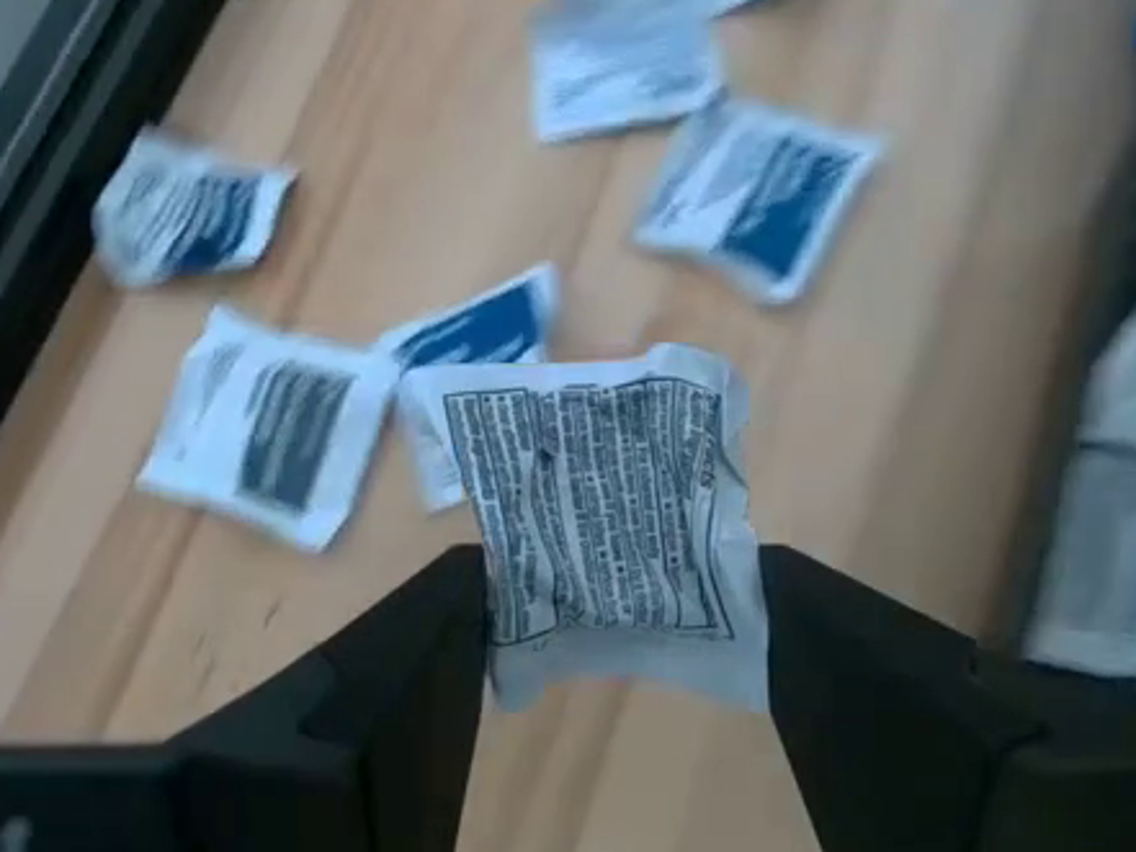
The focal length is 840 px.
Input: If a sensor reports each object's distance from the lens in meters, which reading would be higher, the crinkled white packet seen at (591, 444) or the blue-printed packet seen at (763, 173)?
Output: The blue-printed packet.
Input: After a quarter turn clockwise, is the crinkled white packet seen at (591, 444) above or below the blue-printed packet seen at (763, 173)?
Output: Above.
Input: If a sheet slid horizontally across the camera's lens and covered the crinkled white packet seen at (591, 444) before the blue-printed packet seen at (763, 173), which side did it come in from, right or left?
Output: Left.
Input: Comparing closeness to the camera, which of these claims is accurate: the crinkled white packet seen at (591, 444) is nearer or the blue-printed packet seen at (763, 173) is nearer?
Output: The crinkled white packet is nearer.
